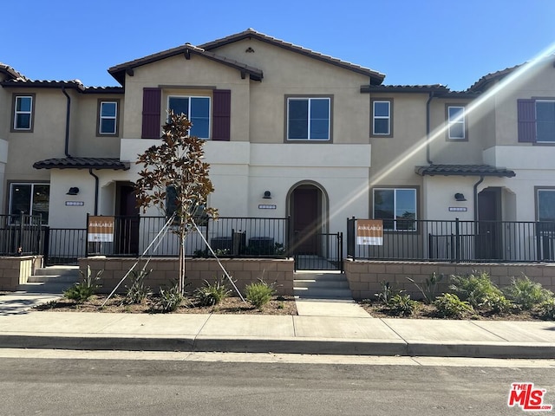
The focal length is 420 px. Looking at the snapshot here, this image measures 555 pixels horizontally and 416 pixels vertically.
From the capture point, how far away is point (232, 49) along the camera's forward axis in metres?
14.9

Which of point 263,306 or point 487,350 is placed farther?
point 263,306

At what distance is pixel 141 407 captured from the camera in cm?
444

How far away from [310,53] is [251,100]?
2.59 m

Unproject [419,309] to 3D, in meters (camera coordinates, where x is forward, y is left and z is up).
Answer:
(9.19, -3.13, -2.25)

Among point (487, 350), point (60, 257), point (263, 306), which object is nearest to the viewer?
point (487, 350)

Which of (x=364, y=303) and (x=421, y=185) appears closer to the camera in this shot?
(x=364, y=303)

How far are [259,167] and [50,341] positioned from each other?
8.91m

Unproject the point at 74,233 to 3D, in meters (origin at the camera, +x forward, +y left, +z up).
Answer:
(13.70, 6.71, -0.84)

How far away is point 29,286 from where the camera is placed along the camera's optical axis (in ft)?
35.1

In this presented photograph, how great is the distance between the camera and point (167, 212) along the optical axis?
1155 cm

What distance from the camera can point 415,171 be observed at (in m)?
14.7

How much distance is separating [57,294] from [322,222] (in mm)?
8671

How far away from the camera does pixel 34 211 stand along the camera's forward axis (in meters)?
14.7

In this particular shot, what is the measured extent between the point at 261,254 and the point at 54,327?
534 cm

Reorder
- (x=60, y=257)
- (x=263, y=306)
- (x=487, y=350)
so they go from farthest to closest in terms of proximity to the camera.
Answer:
(x=60, y=257), (x=263, y=306), (x=487, y=350)

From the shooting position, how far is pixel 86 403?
4539 millimetres

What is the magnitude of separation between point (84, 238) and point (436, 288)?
10.8 metres

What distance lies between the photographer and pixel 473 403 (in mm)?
4652

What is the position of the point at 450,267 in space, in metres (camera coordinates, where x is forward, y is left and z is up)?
(10.46, -4.36, -1.50)

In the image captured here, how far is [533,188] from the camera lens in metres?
14.5

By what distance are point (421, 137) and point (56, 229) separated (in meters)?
12.3

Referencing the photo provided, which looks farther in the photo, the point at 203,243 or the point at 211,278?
the point at 203,243
